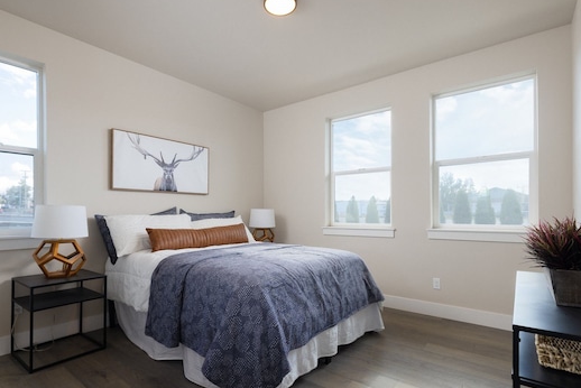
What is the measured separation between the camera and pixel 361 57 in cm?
320

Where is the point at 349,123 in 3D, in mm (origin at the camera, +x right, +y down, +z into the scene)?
(750, -896, 4111)

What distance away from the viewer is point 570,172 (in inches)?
106

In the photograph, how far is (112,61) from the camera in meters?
3.06

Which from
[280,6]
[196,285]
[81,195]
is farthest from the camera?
[81,195]

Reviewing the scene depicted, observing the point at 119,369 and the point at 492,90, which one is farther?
the point at 492,90

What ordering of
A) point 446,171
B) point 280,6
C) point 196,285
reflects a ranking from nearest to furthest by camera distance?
point 196,285 < point 280,6 < point 446,171

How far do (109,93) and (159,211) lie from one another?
1.27 meters

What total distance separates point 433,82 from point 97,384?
384 centimetres

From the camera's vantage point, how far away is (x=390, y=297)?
11.5ft

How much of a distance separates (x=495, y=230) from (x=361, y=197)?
142cm

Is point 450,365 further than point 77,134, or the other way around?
point 77,134

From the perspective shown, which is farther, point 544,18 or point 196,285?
point 544,18

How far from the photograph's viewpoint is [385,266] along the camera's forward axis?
3568 mm

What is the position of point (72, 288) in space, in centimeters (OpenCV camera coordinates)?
(-186, 81, 257)

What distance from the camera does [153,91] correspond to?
3.40 meters

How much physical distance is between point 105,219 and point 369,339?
2548 millimetres

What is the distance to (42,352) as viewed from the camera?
7.55 feet

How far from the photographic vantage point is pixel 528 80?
298 centimetres

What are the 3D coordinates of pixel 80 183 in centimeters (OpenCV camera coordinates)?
(-191, -10, 278)

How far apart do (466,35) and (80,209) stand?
351 cm

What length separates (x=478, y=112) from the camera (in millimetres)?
3217

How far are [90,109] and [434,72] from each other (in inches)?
134
